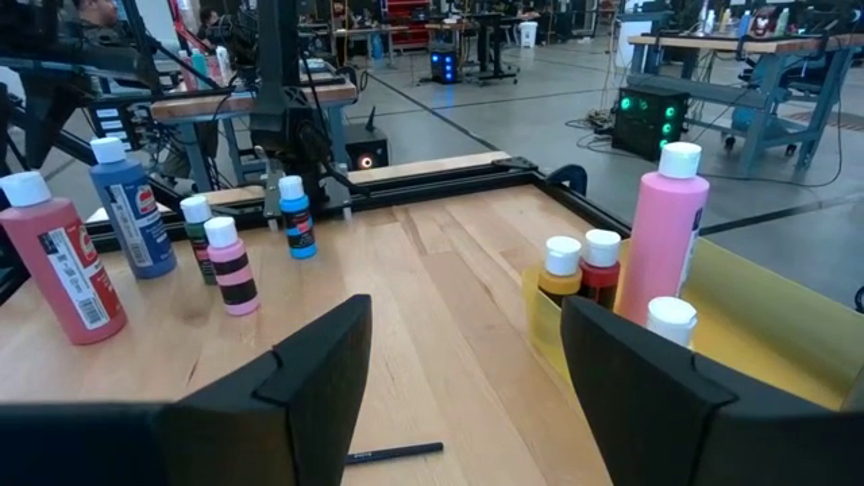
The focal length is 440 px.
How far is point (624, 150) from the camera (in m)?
3.56
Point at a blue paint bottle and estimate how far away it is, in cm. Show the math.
Position in the image: (118, 174)
Edges: (102, 139), (161, 274)
Apparent size = √((161 − 102)² + (274 − 139)²) = 147 px
Physical size ≈ 16.3 cm
Distance from the camera = focal length × physical size ÷ apparent size = 440 × 16.3 ÷ 147 = 48.8 cm
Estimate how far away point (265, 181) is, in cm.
76.3
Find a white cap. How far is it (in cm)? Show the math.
Position in the image: (24, 188)
Edges: (21, 173), (29, 206)
Apparent size = √((29 − 21)² + (206 − 173)²) = 34 px
Physical size ≈ 2.7 cm
Distance from the camera = focal length × physical size ÷ apparent size = 440 × 2.7 ÷ 34 = 34.9 cm
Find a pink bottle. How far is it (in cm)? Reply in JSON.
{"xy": [43, 224], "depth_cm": 36.3}
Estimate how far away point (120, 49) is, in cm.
36.0
